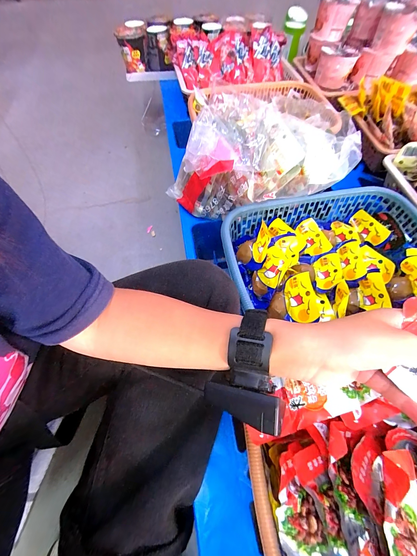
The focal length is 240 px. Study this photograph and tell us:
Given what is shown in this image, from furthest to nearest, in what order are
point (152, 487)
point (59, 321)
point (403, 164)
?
point (403, 164)
point (152, 487)
point (59, 321)

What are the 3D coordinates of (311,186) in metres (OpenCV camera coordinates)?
(0.196, -0.173, 0.460)

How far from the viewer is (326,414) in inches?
10.13

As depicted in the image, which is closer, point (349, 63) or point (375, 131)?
point (375, 131)

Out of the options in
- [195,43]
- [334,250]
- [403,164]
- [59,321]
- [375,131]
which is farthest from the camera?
[195,43]

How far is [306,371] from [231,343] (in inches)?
2.54

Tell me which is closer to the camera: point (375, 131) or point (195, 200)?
point (195, 200)

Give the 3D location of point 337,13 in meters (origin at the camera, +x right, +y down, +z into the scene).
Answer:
(0.326, -0.669, 0.613)

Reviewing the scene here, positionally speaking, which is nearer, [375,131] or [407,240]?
[407,240]

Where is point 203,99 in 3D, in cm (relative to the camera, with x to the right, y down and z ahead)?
(-1.2, -44.7, 60.7)

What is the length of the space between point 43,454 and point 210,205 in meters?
0.533

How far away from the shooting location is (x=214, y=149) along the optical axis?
395 millimetres

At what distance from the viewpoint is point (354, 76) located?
672 millimetres

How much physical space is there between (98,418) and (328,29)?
3.541 ft

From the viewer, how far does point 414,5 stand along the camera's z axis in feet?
2.068

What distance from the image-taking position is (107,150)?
0.862 metres

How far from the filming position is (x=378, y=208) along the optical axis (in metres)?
0.462

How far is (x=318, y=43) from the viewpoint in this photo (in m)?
0.690

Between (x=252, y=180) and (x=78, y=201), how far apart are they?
1.990ft

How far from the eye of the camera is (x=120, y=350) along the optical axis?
24.4cm

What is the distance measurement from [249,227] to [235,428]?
326mm

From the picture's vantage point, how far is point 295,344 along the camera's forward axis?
195mm

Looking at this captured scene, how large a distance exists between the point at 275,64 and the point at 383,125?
16.34 inches
